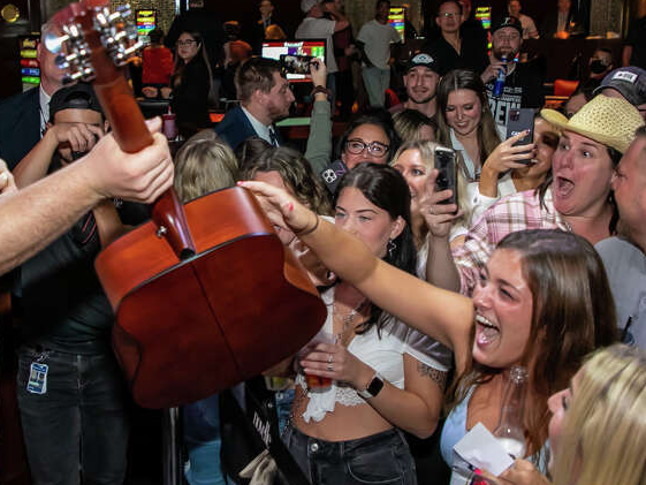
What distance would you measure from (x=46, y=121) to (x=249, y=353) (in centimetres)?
251

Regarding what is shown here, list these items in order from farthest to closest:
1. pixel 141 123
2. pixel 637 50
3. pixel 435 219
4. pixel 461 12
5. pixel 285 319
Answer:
1. pixel 637 50
2. pixel 461 12
3. pixel 435 219
4. pixel 285 319
5. pixel 141 123

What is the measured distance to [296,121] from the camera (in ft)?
24.0

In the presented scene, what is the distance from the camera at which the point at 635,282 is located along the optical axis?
280 centimetres

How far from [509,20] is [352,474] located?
637cm

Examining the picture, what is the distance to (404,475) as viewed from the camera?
2512 millimetres

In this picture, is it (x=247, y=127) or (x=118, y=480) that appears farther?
(x=247, y=127)

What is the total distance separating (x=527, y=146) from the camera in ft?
11.3

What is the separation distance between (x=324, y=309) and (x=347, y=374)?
18.0 inches

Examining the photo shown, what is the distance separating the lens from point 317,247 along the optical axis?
207cm

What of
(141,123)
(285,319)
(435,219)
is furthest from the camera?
(435,219)

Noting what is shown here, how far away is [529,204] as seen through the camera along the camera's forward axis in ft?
11.3

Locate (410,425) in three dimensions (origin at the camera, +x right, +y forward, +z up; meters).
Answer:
(0.23, 2.41, -0.48)

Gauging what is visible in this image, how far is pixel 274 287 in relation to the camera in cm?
173

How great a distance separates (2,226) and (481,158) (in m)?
3.61

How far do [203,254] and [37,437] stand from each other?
1776mm

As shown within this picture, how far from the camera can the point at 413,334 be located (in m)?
2.58

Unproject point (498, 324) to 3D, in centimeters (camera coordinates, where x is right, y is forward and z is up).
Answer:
(39, 207, -18)

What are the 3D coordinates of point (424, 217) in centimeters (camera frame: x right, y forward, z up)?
(35, 318, 9)

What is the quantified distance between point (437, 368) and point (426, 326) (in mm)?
323

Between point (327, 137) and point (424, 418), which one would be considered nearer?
point (424, 418)

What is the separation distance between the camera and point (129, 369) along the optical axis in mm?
1762

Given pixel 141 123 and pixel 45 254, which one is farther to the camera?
pixel 45 254
